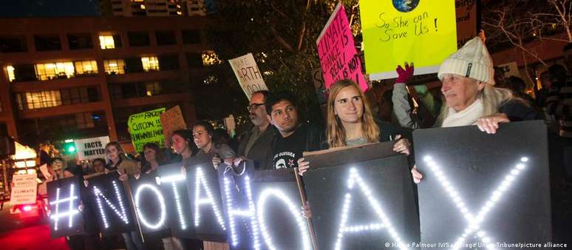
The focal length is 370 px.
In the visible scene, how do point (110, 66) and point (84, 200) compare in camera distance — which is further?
point (110, 66)

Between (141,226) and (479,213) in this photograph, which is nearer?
(479,213)

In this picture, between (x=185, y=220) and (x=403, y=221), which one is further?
(x=185, y=220)

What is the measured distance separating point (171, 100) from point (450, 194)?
51.1m

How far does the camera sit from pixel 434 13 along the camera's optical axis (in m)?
3.46

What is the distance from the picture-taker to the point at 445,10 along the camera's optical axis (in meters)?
3.44

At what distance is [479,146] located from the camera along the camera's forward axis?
210 cm

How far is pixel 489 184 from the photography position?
2.11m

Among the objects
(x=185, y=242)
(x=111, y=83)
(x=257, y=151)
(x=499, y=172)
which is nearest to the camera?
(x=499, y=172)

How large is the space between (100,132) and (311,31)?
43.7 metres

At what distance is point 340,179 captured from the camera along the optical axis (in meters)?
2.52

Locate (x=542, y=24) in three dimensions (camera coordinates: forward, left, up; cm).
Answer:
(1440, -1002, 395)

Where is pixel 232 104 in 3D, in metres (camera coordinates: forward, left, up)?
(25.48, 3.71, 1.41)

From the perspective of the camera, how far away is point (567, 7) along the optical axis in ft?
43.4

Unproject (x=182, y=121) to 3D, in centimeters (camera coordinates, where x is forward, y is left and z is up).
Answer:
(704, 199, 6)

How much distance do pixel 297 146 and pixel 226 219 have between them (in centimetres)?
105

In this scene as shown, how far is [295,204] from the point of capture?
285cm

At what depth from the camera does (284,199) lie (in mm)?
2902

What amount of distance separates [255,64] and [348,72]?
6.50 ft

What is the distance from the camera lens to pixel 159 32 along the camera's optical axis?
50438mm

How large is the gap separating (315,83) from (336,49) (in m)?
2.50

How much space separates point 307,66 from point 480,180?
783 centimetres

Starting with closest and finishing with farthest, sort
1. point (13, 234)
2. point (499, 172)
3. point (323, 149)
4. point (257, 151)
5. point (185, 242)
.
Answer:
point (499, 172)
point (323, 149)
point (257, 151)
point (185, 242)
point (13, 234)
